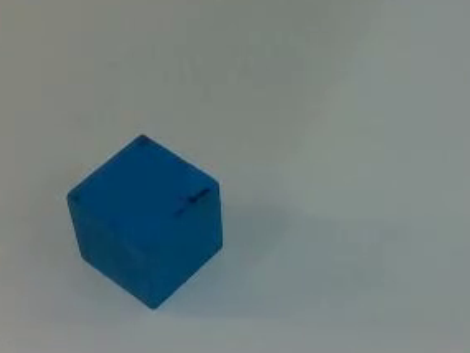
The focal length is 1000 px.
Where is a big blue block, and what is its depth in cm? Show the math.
Location: (144, 221)
Edges: (100, 167), (197, 270)
Size in pixels = √((197 - 100)² + (270 - 167)²) = 141 px
Physical size ≈ 6.7 cm
Distance = focal length × physical size / size in pixels = 1000 × 6.7 / 141 = 47.5 cm
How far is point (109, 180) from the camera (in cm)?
45.1
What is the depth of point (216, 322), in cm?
46.2
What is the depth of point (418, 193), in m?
0.511
